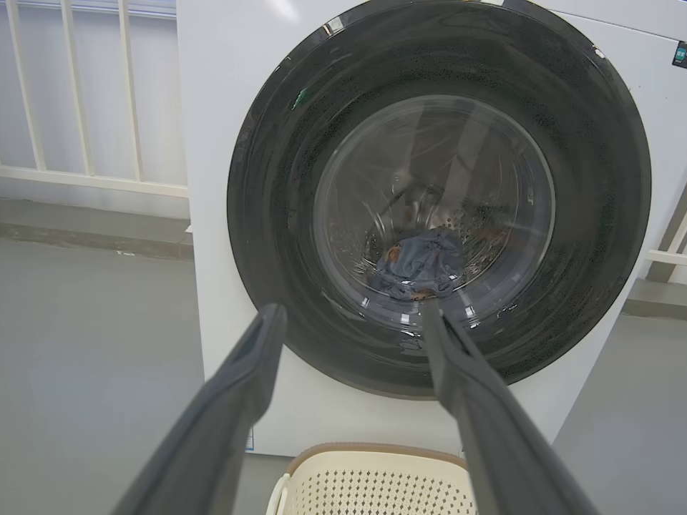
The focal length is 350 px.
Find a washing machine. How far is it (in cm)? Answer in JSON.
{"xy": [446, 140], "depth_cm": 39.6}
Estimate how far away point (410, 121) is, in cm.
38.4
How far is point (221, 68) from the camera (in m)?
0.344
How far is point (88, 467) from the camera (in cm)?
53.3
